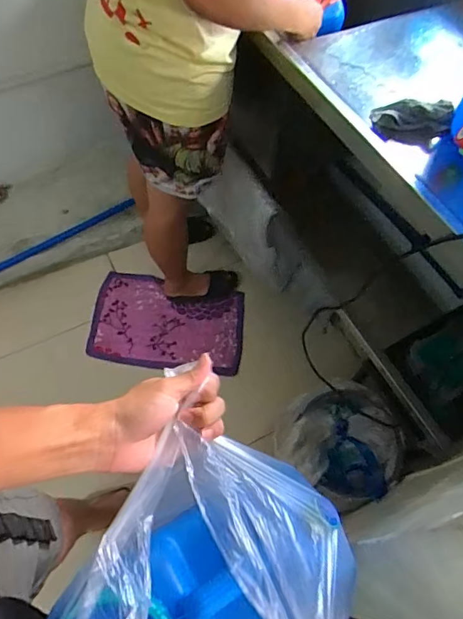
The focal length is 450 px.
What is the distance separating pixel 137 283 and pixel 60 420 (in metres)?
1.241

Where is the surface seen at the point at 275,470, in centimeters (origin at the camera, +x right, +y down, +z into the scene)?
(4.7, 17.2, 48.7)

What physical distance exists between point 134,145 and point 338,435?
0.835m

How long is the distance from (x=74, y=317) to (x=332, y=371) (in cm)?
85.8

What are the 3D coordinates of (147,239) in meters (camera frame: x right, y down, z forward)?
(-0.304, -0.250, 1.637)

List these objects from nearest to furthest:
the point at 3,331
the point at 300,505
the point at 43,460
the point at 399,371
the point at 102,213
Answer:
the point at 43,460, the point at 300,505, the point at 399,371, the point at 3,331, the point at 102,213

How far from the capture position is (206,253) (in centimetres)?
168.5

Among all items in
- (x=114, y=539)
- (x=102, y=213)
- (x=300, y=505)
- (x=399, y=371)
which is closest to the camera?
(x=114, y=539)

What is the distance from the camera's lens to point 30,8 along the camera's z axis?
1.181 m

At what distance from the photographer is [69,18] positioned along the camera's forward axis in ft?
4.005

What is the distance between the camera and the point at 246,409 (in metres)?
1.348

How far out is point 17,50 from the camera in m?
1.286

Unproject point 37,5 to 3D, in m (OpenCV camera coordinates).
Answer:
(-0.501, -0.786, 1.175)

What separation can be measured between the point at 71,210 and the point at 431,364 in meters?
1.279

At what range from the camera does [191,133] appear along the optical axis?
944 millimetres

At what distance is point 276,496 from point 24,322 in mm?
1274

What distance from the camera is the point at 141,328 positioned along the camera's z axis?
1538mm

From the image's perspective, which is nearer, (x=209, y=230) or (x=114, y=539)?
(x=114, y=539)

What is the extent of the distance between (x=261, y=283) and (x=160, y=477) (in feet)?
3.913

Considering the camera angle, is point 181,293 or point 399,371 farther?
point 181,293

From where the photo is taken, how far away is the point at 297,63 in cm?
83.2

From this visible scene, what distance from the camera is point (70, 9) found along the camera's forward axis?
3.915 ft

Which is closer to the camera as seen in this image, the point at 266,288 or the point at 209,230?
the point at 266,288
